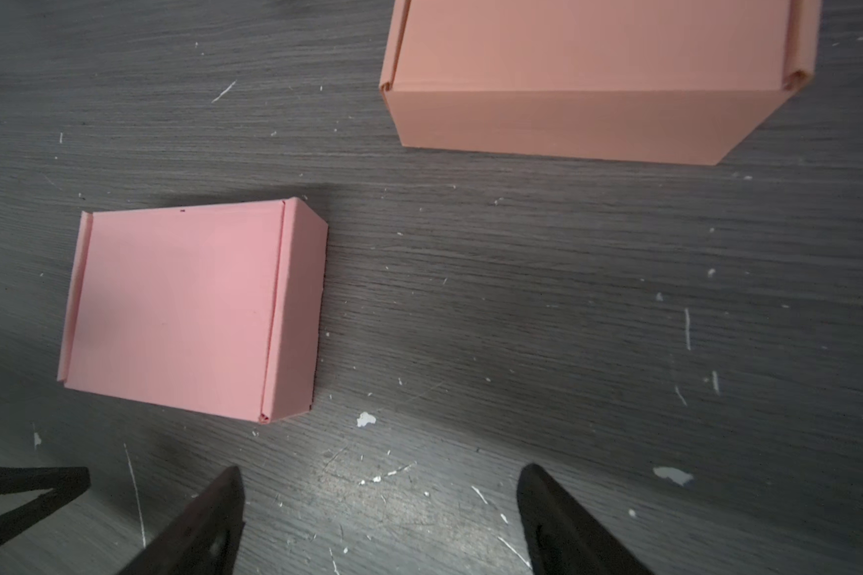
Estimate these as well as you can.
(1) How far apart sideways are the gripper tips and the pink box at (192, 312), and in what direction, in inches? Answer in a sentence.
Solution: Measured left/right from the fingertips, the pink box at (192, 312) sits 3.9 inches to the left.
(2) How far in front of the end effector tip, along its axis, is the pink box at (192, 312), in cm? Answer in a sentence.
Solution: The axial distance from the jaws to the pink box at (192, 312) is 9.3 centimeters.
